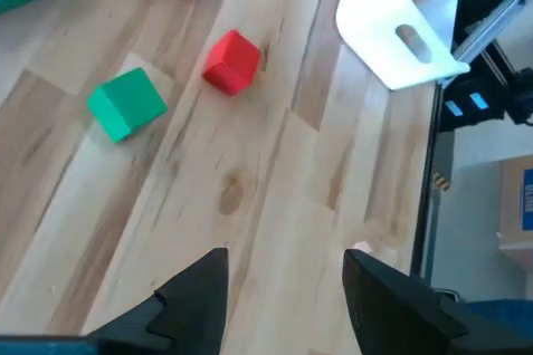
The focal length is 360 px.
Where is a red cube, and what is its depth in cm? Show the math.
Location: (232, 59)
Edges: (213, 86), (250, 41)
Apparent span = sqrt((250 - 213)^2 + (86 - 41)^2) = 58 px
True span ≈ 4.3 cm
Depth = focal length * true span / apparent span = 360 * 4.3 / 58 = 26.7 cm
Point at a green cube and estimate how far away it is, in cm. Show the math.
Location: (126, 103)
Edges: (97, 121), (153, 86)
Apparent span = sqrt((153 - 97)^2 + (121 - 86)^2) = 66 px
True span ≈ 4.1 cm
Depth = focal length * true span / apparent span = 360 * 4.1 / 66 = 22.4 cm
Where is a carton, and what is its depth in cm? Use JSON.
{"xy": [531, 212], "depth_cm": 275.7}
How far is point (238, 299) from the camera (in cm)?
27.8
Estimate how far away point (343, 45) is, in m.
0.390
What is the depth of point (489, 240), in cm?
275.8
